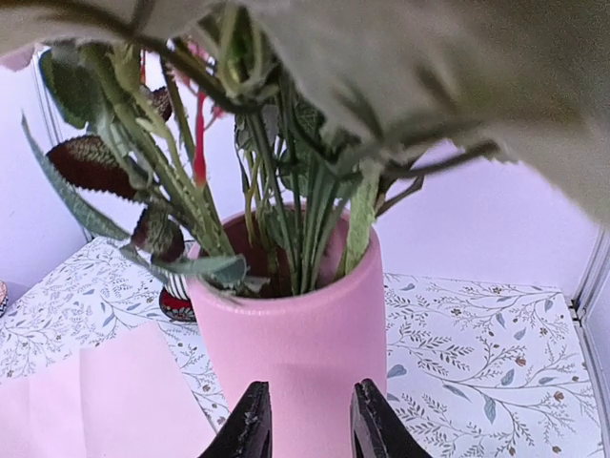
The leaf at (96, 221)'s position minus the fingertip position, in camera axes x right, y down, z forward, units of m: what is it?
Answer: (-0.066, -0.054, -0.007)
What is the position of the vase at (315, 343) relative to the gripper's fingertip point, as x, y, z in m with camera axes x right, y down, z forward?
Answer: (0.002, -0.009, 0.023)
